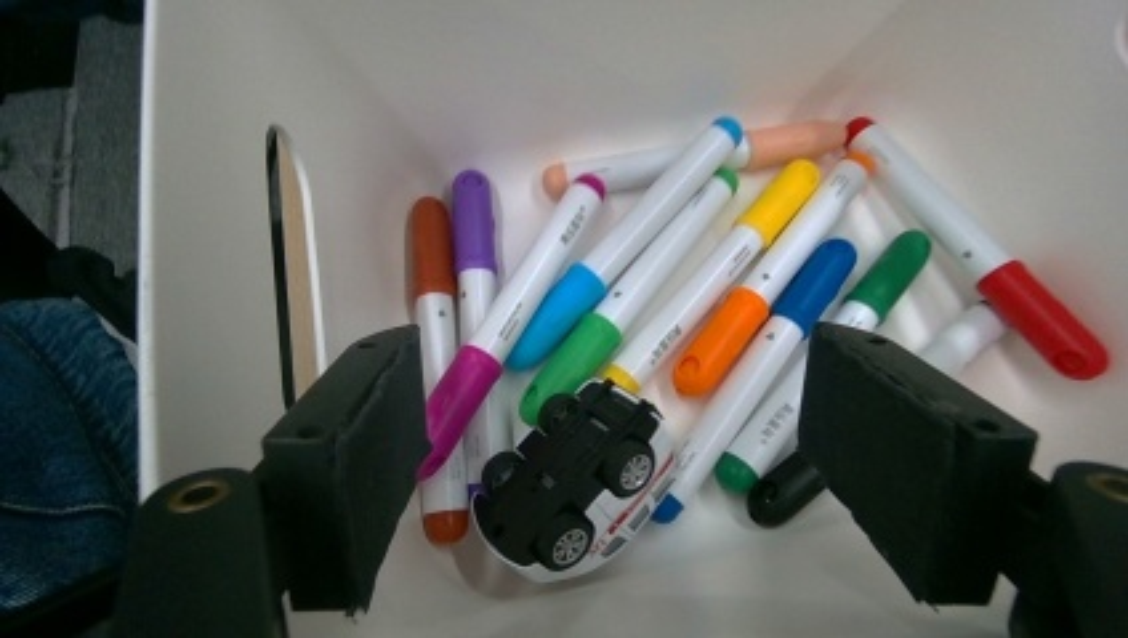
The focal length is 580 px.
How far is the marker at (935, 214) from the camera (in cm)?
20.8
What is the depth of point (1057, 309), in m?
0.200
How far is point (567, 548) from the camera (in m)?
0.185
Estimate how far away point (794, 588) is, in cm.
20.4
